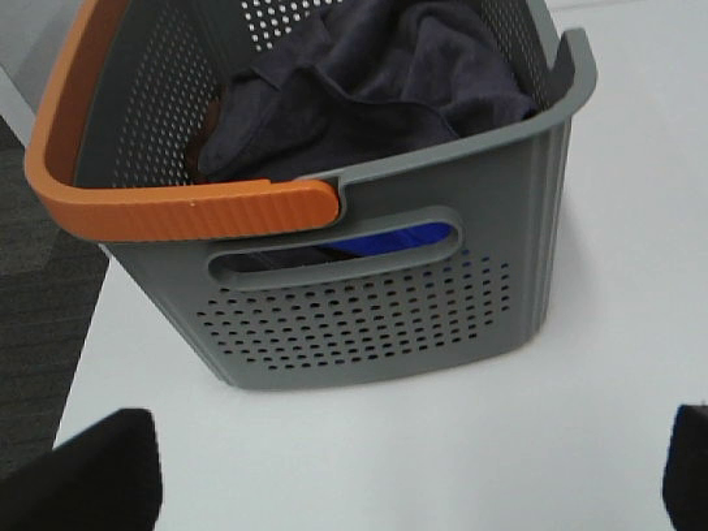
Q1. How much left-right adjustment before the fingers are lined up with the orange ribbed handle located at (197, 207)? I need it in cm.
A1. Looks like 8.6 centimetres left.

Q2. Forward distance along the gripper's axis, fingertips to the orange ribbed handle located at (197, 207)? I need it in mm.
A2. It's 158 millimetres.

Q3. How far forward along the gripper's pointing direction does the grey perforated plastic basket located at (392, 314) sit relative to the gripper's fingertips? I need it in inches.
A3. I'd say 8.9 inches.

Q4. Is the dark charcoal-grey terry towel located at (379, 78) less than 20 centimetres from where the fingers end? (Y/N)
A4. N

